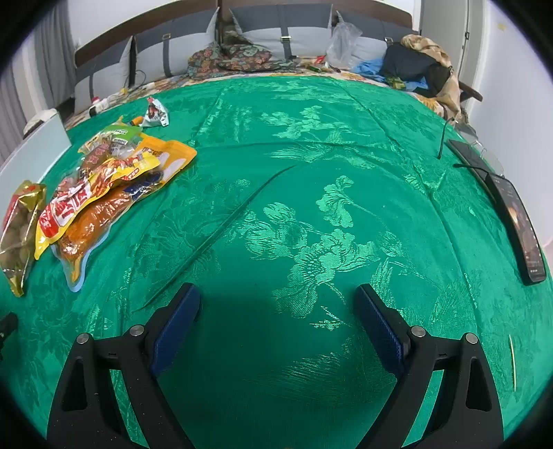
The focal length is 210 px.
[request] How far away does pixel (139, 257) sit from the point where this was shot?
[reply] ~13.0 centimetres
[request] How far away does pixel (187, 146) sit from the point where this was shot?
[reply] ~19.1 centimetres
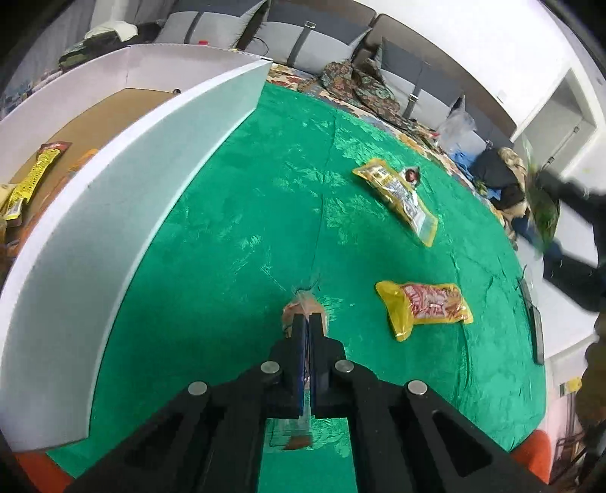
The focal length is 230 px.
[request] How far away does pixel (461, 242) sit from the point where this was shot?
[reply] ~37.4 centimetres
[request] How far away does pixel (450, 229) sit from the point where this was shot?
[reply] ~37.9 centimetres
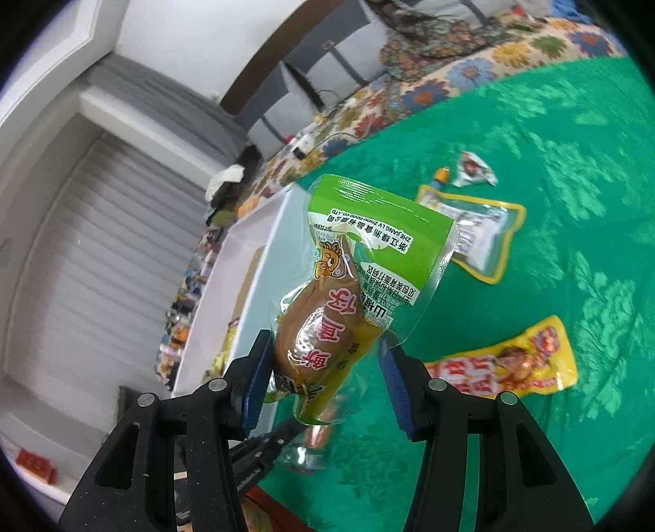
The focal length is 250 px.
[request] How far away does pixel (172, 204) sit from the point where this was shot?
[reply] ~272.6 centimetres
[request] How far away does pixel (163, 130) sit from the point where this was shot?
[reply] ~143.0 centimetres
